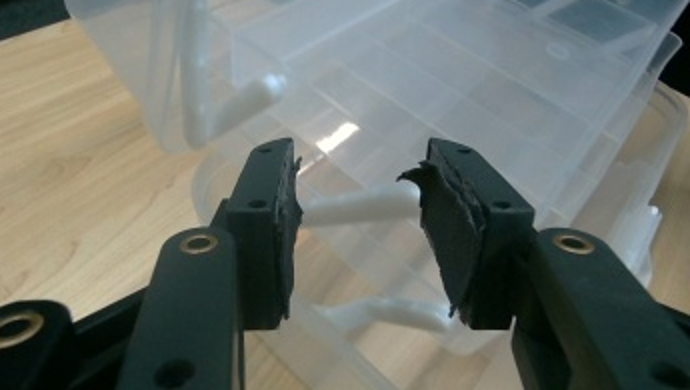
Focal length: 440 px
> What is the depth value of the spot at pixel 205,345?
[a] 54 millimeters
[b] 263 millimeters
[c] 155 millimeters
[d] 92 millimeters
a
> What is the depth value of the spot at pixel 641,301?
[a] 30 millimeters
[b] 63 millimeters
b
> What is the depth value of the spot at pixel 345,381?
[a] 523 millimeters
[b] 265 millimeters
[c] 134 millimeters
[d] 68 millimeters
b
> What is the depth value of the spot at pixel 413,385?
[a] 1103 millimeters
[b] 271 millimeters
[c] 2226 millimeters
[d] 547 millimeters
b
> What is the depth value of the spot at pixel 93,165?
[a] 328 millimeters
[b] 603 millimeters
a
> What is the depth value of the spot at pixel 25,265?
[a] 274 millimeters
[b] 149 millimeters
a
